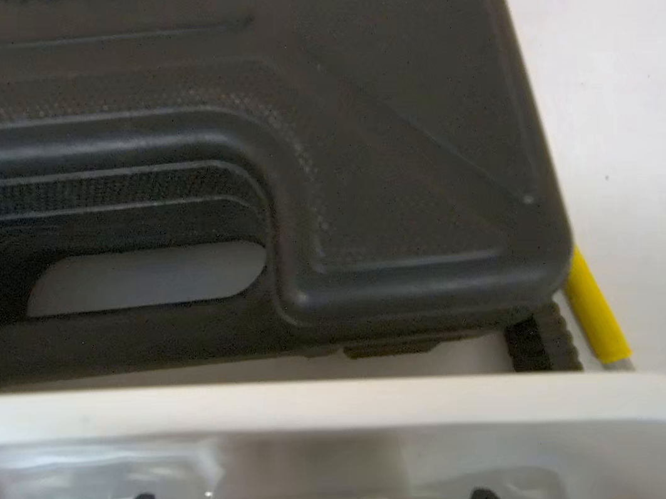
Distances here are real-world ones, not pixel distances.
distance the point at column 129, row 486 to the point at column 367, row 105:
0.102 m
sensor-to-point at column 138, row 130 distance:
0.099 m
the point at column 138, row 130 to the point at column 497, row 100 straight line:
0.085 m
the point at column 497, row 100 distance from viewpoint:
0.106 m
depth reading for the point at column 129, row 486:
0.095 m
the point at column 496, row 277 distance from viewpoint:
0.093 m
distance the point at column 421, row 34 to the point at column 2, row 132:
0.104 m
